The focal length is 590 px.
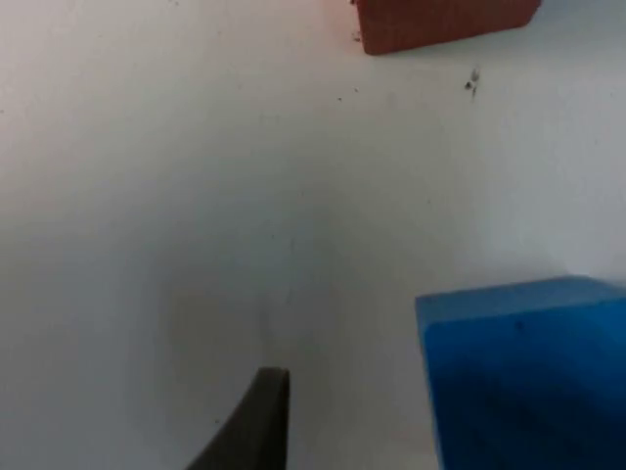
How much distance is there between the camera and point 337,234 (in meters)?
0.191

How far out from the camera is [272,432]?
9.1cm

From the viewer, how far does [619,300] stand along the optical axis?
0.132 m

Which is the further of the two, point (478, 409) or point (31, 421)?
point (31, 421)

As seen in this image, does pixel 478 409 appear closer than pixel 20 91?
Yes

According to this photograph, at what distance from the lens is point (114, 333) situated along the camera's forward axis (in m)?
0.201

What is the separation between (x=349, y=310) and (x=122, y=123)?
0.098m

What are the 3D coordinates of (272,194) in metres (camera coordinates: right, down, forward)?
(-0.013, -0.019, 0.194)

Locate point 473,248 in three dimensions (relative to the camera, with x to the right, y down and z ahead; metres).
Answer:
(0.050, -0.001, 0.185)

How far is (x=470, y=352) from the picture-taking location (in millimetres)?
135

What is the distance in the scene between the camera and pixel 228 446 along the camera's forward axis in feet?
0.282

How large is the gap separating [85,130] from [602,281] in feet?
0.562

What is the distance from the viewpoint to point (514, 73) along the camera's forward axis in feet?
0.603

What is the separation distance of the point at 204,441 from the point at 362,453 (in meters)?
0.052

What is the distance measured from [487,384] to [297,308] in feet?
0.242

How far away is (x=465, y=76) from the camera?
18.6 cm

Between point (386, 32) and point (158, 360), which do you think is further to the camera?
point (158, 360)

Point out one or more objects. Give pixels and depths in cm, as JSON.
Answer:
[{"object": "red cube", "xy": [439, 21], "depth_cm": 16.6}, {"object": "blue cube", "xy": [529, 372], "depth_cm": 13.3}]
